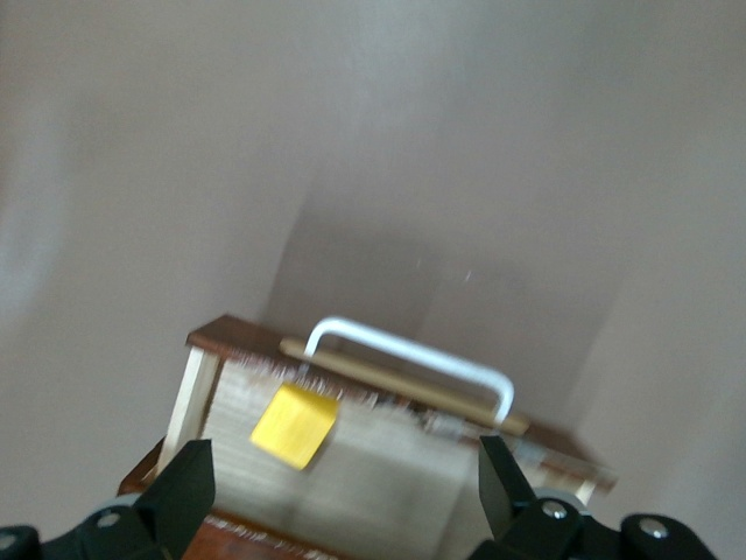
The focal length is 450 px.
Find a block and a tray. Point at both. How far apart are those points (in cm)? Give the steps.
Block: pixel (295, 426), depth ≈ 34.3 cm
Tray: pixel (385, 467), depth ≈ 40.0 cm
Difference in the image plane ≈ 8.9 cm
Depth difference = 40.0 - 34.3 = 5.7 cm
Total distance = sqrt(difference in the image plane^2 + depth difference^2) = sqrt(8.9^2 + 5.7^2) = 10.6 cm
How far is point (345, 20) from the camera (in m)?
0.447
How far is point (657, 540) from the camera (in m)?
0.091
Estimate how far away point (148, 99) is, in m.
0.464
